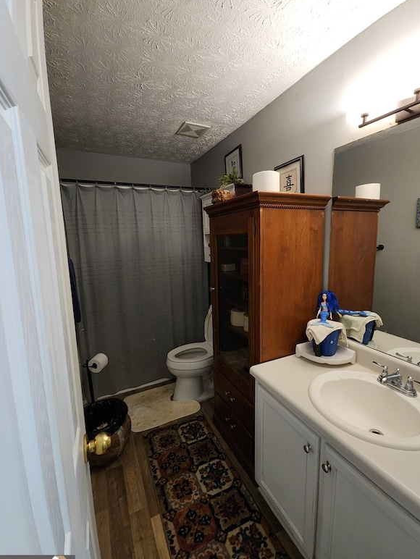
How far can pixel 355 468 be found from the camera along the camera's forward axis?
2.51ft

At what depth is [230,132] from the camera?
2.06 m

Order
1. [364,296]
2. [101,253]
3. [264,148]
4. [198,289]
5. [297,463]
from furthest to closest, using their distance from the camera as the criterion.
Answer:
[198,289]
[101,253]
[264,148]
[364,296]
[297,463]

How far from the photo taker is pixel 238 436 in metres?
1.58

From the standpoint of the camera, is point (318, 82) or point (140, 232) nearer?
point (318, 82)

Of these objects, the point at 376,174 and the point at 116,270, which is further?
the point at 116,270

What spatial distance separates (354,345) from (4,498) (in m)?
1.40

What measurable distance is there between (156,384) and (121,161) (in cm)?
241

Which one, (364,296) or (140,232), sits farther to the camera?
(140,232)

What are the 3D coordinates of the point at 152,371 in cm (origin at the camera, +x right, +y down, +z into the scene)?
(-60, 95, 253)

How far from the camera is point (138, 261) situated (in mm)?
2387

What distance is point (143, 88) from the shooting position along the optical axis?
144 cm

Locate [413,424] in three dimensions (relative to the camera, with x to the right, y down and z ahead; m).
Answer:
(0.76, 0.54, 0.89)

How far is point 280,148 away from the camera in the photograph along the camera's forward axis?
1.61 m

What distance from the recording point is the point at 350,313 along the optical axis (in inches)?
51.0

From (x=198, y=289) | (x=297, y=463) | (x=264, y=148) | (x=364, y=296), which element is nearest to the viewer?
(x=297, y=463)

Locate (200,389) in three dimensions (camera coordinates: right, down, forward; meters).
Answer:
(-0.09, 1.02, 2.26)

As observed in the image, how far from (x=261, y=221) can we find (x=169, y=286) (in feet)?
5.09

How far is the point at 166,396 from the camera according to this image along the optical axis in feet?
7.61

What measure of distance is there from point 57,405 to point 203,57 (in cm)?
157

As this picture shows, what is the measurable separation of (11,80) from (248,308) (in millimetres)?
1290

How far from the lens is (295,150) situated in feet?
4.96

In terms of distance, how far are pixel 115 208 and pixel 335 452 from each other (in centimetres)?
231
